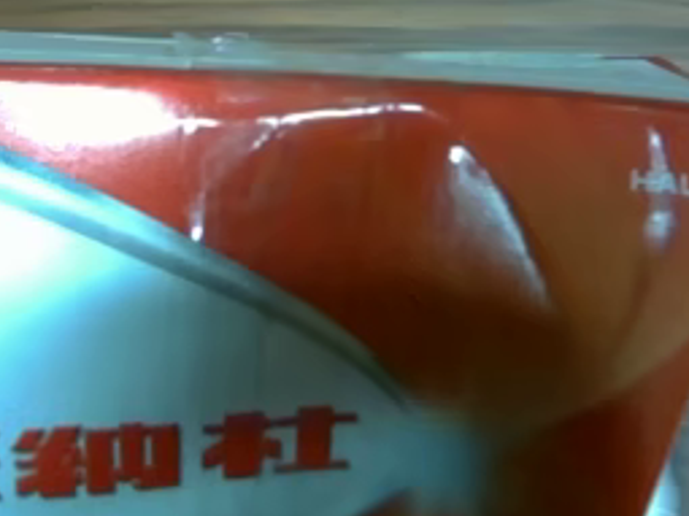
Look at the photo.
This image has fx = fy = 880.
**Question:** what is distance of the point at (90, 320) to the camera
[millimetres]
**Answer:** I'd estimate 61 millimetres.

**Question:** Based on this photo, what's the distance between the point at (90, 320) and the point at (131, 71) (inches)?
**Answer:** Estimated: 0.7 inches.

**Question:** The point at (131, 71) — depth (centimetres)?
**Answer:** I'd say 5.8 centimetres.

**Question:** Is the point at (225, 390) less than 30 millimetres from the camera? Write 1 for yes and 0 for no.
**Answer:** 0

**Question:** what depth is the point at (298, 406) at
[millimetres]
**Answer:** 66 millimetres, roughly.

